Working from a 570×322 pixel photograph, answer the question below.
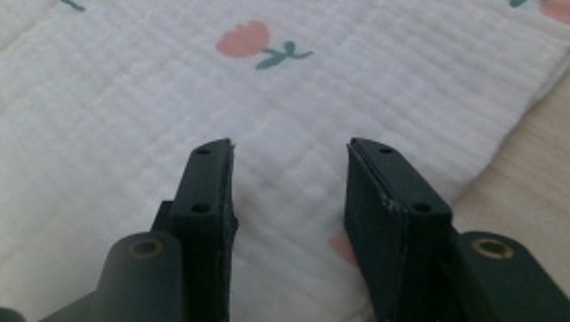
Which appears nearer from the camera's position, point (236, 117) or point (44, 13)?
point (236, 117)

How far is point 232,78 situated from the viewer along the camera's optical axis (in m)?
0.136

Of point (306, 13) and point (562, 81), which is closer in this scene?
point (562, 81)

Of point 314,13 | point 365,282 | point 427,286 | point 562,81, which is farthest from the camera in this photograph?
point 314,13

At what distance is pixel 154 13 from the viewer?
15.3 centimetres

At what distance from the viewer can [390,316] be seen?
0.248 feet

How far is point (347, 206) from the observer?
10.4 centimetres

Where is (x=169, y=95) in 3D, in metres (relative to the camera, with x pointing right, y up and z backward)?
(-0.036, 0.020, -0.135)

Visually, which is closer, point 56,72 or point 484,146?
point 484,146

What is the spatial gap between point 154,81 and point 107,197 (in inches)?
1.65

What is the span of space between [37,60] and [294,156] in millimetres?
97

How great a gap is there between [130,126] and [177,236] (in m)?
0.071

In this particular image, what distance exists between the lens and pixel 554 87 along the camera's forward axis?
125mm

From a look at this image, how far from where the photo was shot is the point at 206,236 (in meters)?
0.070

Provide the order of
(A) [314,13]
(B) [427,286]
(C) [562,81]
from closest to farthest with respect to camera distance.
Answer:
(B) [427,286], (C) [562,81], (A) [314,13]

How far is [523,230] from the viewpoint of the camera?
4.24 inches

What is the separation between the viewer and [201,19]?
5.86 inches

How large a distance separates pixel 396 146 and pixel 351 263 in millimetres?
34

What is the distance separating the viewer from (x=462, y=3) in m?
0.142

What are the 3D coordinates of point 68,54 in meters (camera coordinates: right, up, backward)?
(-0.074, 0.037, -0.146)

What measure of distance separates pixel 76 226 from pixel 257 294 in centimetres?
5.2

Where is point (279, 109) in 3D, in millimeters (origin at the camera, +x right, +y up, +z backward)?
(-2, 15, -129)

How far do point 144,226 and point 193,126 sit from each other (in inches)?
1.58
